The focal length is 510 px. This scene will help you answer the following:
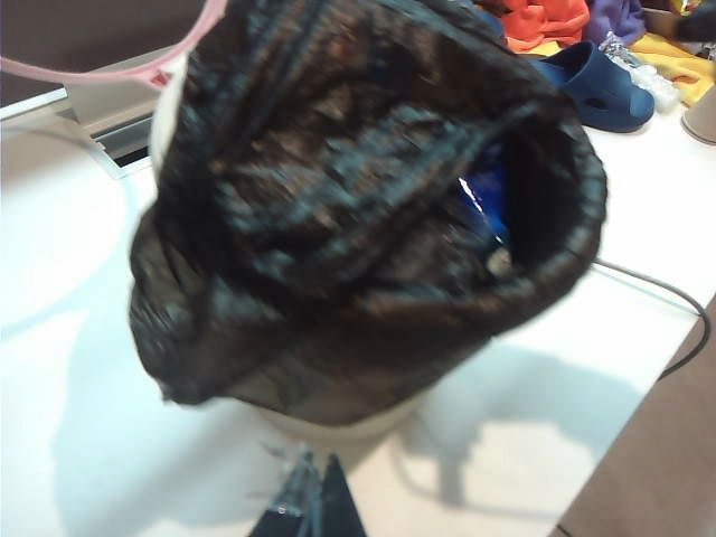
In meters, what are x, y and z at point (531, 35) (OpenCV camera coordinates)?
(0.272, -0.389, 0.845)

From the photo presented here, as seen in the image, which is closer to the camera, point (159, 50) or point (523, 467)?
point (523, 467)

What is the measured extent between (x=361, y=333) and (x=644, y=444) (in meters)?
1.43

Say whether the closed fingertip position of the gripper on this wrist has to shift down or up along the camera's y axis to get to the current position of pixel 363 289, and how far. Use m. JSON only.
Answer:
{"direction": "up", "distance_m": 0.030}

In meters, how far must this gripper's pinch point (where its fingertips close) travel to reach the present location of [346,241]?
0.12

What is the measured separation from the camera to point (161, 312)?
0.22 metres

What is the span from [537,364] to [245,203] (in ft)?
1.29

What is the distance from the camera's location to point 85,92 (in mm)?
589

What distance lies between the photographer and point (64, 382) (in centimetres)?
43.1

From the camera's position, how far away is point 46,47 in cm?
56.2

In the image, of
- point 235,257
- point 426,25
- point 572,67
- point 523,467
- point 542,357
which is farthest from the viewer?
point 572,67

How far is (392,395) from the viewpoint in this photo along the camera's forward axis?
0.26 metres

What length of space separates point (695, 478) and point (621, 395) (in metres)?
1.08

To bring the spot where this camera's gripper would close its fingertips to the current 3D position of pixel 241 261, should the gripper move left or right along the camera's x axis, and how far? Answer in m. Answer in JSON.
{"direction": "left", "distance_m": 0.043}

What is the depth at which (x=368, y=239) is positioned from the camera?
8.10 inches

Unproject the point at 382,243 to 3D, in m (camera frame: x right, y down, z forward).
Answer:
(0.006, -0.011, 0.208)

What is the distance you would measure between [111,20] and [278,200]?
0.53 metres

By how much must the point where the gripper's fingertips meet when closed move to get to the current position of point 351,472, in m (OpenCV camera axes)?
(-0.004, 0.131, 0.329)

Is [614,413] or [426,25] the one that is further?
[614,413]

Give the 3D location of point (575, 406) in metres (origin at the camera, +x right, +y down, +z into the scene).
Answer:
(0.201, 0.132, 0.492)

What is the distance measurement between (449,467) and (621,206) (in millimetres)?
439

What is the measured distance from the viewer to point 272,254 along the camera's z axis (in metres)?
0.21

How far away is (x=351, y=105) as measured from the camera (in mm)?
240

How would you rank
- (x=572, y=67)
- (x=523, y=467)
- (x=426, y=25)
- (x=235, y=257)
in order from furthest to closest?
(x=572, y=67) → (x=523, y=467) → (x=426, y=25) → (x=235, y=257)

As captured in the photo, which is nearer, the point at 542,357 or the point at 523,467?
the point at 523,467

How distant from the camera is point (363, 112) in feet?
0.79

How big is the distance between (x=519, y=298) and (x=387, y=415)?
19.8cm
